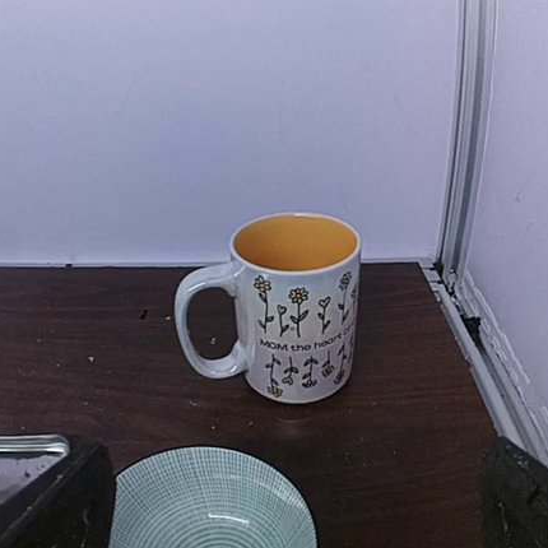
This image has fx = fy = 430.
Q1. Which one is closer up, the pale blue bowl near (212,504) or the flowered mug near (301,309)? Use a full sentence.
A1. Measured from the camera, the closer of the pale blue bowl near (212,504) and the flowered mug near (301,309) is the pale blue bowl.

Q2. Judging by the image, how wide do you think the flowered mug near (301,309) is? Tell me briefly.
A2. The flowered mug near (301,309) is roughly 12.0 cm across.

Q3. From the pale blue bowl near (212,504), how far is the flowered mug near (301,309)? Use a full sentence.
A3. The distance of the pale blue bowl near (212,504) from the flowered mug near (301,309) is about 12.7 cm.

